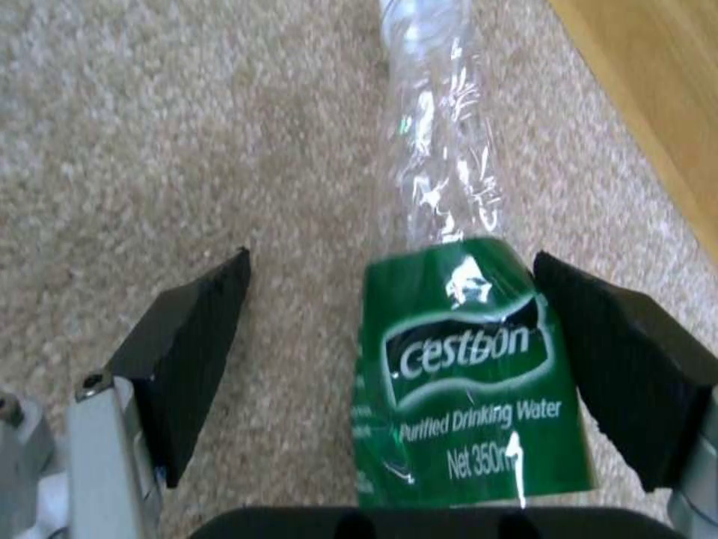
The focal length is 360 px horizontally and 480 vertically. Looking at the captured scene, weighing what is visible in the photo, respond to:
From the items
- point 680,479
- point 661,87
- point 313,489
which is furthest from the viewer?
point 661,87

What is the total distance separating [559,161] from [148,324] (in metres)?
0.203

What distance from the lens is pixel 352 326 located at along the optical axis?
0.425ft

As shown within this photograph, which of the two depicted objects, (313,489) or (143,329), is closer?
(143,329)

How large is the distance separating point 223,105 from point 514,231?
0.436 ft

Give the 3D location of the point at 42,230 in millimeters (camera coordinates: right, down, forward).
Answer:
(-91, -9, 103)

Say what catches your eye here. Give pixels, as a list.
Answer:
- bottle (464, 358)

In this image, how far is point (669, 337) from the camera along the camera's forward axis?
0.263 feet

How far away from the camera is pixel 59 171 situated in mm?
108

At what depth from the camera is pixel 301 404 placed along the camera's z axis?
0.117m

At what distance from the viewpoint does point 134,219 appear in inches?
4.42

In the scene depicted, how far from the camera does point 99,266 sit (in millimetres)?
106

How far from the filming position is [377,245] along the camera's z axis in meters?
0.132

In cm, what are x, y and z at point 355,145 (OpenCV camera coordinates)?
(-0.2, -3.9, 15.0)

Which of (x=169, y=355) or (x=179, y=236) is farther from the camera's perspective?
(x=179, y=236)

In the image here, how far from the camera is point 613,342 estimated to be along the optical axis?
88 mm

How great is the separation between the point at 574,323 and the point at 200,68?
0.140m

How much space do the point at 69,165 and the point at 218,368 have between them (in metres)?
0.067
